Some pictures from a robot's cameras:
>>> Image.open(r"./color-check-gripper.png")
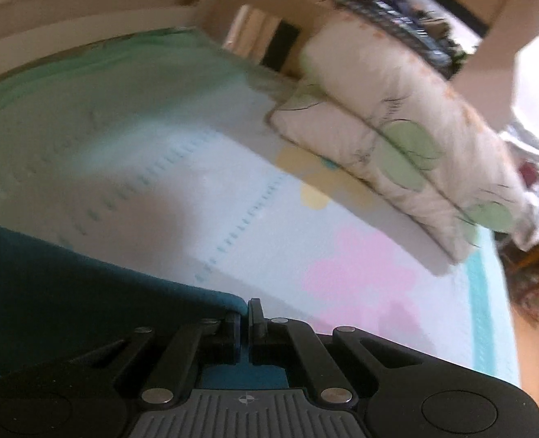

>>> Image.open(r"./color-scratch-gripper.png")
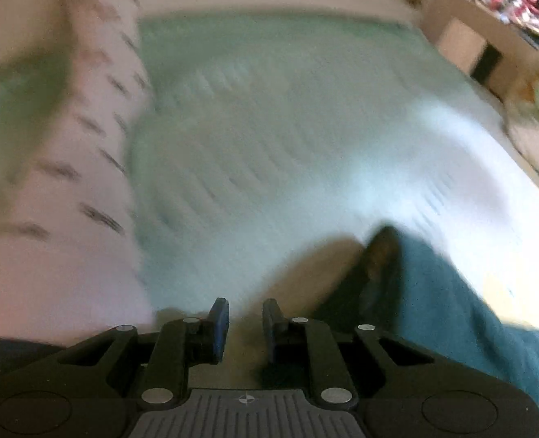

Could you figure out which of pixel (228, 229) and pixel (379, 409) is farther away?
Pixel (228, 229), by depth.
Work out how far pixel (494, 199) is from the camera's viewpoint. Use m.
About 0.380 m from the camera.
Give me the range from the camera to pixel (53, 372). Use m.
It's about 0.055 m away.
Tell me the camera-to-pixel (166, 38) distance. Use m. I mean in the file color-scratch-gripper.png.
It's roughly 0.350 m from the lens.
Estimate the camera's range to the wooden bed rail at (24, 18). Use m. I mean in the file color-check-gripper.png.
0.341 m or so.
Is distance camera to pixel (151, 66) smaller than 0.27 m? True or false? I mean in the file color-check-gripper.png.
False
